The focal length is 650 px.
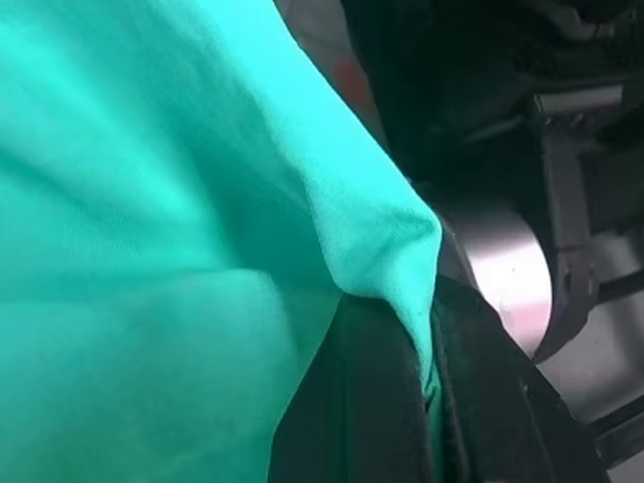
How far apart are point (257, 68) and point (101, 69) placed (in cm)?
3.5

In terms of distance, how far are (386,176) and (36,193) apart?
0.060 meters

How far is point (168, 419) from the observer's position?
0.099m

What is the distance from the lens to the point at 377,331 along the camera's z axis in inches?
3.02

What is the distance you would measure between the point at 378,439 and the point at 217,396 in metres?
0.040

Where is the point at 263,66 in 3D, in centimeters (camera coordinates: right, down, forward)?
(-0.7, -2.2, 8.2)

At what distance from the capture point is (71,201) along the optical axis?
4.20 inches

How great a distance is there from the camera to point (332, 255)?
0.269ft

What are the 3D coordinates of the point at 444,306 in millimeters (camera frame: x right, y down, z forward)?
(15, 8, 79)

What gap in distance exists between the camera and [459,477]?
0.211ft

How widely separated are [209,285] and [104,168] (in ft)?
0.083

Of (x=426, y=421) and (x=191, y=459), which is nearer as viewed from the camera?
(x=426, y=421)

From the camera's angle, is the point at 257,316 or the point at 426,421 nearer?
the point at 426,421

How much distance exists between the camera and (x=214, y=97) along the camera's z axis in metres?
0.091

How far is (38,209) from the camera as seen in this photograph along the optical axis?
0.108 metres

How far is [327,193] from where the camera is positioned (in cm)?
8.1

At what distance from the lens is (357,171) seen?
0.268 feet

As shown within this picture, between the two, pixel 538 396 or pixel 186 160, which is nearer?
pixel 538 396

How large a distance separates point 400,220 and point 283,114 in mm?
20

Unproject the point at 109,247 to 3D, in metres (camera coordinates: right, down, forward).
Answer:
(-0.034, 0.001, 0.107)
